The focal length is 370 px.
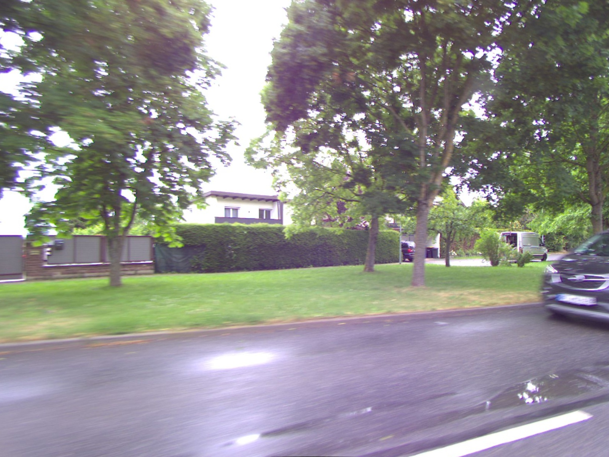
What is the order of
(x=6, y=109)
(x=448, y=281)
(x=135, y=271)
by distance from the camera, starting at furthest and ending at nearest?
1. (x=135, y=271)
2. (x=448, y=281)
3. (x=6, y=109)

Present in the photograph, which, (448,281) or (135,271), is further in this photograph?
(135,271)

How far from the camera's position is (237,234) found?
21083 millimetres

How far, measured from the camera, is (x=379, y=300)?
25.0 feet

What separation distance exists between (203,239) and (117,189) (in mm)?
9089

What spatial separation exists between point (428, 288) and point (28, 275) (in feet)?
53.2

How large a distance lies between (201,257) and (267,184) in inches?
200

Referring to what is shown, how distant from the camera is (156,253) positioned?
63.6 ft

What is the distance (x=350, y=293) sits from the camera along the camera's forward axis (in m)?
8.69

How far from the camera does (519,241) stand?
30.1 m

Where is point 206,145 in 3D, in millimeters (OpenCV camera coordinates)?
(-3191, -2584, 12293)

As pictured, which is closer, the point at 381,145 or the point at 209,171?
the point at 381,145

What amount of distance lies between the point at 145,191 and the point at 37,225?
11.7 feet

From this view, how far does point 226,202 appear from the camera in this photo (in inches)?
1457

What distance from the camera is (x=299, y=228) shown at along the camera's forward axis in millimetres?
19481

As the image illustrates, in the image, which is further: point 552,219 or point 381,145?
point 552,219

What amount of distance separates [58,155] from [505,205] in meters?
17.4

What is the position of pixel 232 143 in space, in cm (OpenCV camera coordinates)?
(-256, -292, 1350)

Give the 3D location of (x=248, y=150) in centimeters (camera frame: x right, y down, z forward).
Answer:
(-222, -298, 1499)

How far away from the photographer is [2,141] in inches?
312

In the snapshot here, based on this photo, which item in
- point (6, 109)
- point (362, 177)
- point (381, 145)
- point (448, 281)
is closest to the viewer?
point (6, 109)

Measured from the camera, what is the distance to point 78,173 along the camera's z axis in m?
11.6

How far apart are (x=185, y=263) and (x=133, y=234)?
2850mm
